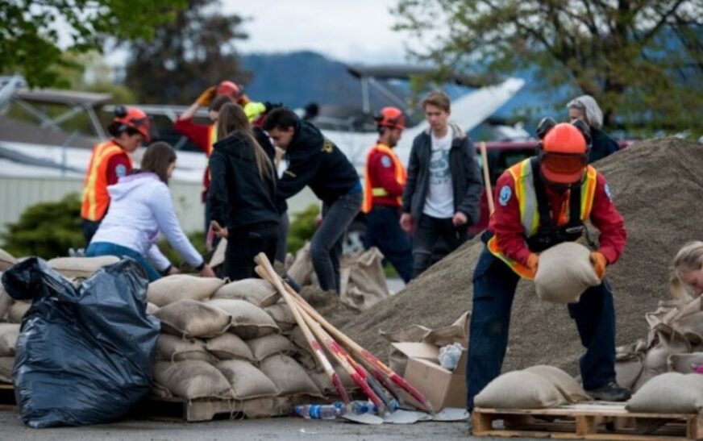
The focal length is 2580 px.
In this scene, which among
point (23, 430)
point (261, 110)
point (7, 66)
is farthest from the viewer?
point (7, 66)

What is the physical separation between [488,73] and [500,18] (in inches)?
73.6

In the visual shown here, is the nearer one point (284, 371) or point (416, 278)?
point (284, 371)

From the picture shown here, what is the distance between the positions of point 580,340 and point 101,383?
321 centimetres

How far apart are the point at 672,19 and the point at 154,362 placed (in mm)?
23376

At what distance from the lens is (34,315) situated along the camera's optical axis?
13709mm

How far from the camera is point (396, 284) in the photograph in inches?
1327

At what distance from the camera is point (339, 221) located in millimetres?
20019

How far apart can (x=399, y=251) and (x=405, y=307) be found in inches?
231

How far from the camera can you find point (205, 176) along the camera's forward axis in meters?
21.4

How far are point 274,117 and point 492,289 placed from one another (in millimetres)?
5508

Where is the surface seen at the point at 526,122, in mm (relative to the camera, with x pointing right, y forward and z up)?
(2688, 39687, 1502)

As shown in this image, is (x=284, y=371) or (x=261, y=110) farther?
(x=261, y=110)

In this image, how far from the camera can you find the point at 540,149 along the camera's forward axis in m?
12.6

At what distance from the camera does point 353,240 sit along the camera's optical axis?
35.5m

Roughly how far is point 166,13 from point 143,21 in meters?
2.41

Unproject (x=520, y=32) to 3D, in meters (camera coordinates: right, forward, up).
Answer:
(2.44, 37.30, 2.72)

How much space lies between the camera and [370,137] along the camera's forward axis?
45377 millimetres

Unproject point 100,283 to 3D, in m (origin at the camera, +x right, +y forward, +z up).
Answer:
(-1.35, 13.84, -0.34)

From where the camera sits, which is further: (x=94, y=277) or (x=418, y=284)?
(x=418, y=284)

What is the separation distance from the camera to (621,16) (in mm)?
35683

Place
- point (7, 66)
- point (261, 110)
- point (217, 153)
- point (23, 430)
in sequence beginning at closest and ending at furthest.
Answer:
point (23, 430)
point (217, 153)
point (261, 110)
point (7, 66)

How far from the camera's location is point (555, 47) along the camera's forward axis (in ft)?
121
